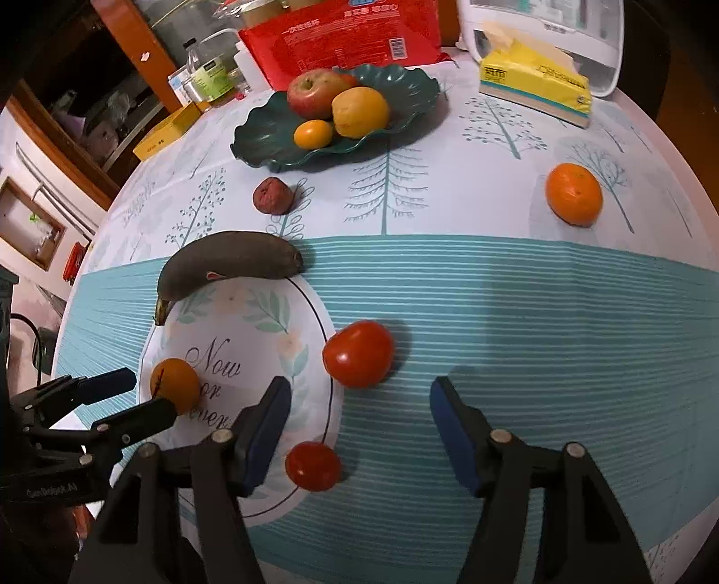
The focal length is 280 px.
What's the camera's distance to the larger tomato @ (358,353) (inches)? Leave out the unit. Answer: 4.9
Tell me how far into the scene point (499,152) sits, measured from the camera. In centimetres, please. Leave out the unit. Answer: 18.5
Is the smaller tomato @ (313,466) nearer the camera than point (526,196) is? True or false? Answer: True.
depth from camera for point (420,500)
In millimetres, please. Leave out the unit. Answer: 114
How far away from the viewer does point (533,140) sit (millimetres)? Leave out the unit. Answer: 184
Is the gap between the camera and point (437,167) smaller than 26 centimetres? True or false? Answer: True.
